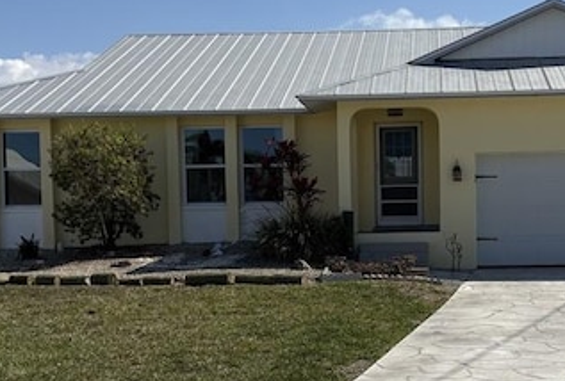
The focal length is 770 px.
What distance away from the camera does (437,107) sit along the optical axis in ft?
43.5

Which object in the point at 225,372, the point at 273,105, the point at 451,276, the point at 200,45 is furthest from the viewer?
the point at 200,45

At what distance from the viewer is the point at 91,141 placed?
14605 millimetres

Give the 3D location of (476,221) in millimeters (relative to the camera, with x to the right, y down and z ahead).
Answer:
(3418, 552, 13407)

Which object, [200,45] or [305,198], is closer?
[305,198]

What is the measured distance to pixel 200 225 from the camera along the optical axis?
16129 millimetres

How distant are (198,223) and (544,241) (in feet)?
22.7

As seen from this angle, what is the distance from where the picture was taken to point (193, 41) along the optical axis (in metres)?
20.3

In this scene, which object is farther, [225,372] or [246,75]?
[246,75]

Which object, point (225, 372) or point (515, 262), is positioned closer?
point (225, 372)

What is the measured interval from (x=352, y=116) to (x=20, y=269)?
6531mm

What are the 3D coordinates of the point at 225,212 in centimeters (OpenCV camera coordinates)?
(-114, 44, 1599)

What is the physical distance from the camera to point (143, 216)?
16052 millimetres

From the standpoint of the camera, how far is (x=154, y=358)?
7.51 meters

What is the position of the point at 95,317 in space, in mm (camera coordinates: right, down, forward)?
(-2258, 1541, 9812)

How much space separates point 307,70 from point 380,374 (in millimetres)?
11533

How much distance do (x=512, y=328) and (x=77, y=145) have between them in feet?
29.9

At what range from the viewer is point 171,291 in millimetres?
11756

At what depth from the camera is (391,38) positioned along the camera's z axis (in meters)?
19.4

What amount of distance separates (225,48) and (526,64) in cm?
805

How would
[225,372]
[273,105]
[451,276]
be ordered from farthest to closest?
1. [273,105]
2. [451,276]
3. [225,372]

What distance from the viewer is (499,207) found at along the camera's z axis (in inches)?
527

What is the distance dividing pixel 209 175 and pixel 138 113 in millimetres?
1898
